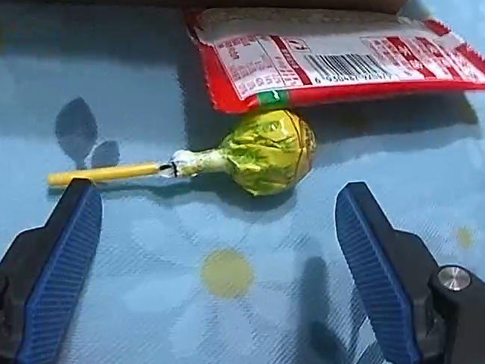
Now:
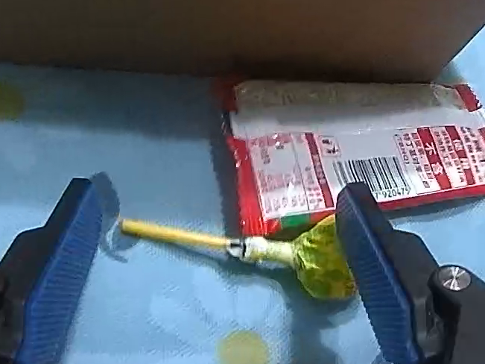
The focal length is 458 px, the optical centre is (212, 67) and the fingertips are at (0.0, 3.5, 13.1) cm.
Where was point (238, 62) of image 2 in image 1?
out of view
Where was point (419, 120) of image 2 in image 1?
[387, 32]
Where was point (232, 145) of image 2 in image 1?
[201, 49]
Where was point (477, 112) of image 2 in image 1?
[447, 35]
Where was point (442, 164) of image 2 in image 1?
[421, 61]
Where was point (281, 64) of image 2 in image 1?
out of view
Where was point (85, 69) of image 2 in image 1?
[59, 3]
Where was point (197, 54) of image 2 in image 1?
out of view
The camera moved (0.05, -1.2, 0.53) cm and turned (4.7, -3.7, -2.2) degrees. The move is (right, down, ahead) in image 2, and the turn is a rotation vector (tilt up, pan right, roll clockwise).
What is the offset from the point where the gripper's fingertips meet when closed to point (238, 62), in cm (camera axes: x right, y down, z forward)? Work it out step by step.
Match in image 1: out of view, so can't triangulate
Depth ≈ 15.7 cm
Right of the camera = (x - centre x) * depth / focal length = (238 - 212) * 15.7 / 458 = 0.9 cm
Down from the camera = (y - centre y) * depth / focal length = (62 - 67) * 15.7 / 458 = -0.2 cm
Offset = (right, down, depth) - fingertips = (0.9, -0.2, 15.7) - (0.0, 3.5, 13.1) = (0.9, -3.7, 2.6) cm
Between the fingers? no
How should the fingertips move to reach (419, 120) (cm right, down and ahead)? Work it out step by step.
Match in image 1: (387, 32)
Lens distortion: too large to triangulate
Depth ≈ 16.8 cm
Right of the camera ≈ 8.2 cm
Down from the camera ≈ 2.1 cm
Offset = (right, down, depth) - fingertips = (8.2, 2.1, 16.8) - (0.0, 3.5, 13.1) = (8.2, -1.4, 3.7) cm
Between the fingers? no
